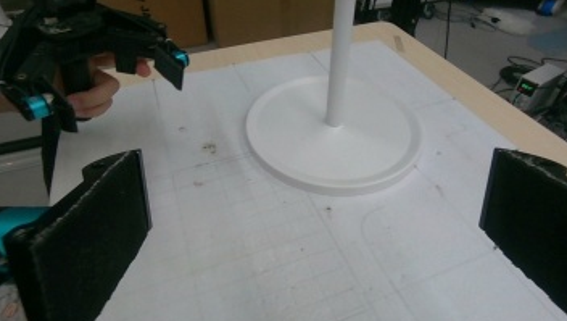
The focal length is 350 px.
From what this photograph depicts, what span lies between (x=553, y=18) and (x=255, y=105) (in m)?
2.65

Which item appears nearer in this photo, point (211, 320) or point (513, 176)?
point (513, 176)

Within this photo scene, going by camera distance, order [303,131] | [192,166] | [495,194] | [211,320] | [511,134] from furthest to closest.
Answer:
1. [511,134]
2. [303,131]
3. [192,166]
4. [211,320]
5. [495,194]

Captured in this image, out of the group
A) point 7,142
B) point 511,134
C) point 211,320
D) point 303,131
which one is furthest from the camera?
point 7,142

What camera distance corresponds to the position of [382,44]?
0.60m

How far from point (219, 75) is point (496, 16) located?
2.33m

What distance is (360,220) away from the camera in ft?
1.09

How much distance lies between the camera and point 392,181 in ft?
1.18

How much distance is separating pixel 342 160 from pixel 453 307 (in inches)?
6.60

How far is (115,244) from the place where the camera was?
7.5 centimetres

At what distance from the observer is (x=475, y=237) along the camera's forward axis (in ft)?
1.04

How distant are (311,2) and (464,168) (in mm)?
1809

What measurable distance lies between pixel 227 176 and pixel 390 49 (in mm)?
378

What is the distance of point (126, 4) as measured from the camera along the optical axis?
1.71 meters

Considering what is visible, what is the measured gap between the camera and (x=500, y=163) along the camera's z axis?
8.8 centimetres

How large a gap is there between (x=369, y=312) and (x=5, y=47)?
1.088 ft

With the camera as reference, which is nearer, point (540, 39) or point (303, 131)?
point (303, 131)

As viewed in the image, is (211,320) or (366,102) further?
(366,102)

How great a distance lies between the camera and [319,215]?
0.34m

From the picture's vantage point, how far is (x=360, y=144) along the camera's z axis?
39.7cm

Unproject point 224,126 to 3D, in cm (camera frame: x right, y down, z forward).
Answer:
(-7.4, -4.2, 43.5)

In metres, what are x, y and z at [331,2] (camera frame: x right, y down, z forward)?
(0.273, -0.913, 1.992)

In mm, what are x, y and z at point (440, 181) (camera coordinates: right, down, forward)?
(162, 21, 366)
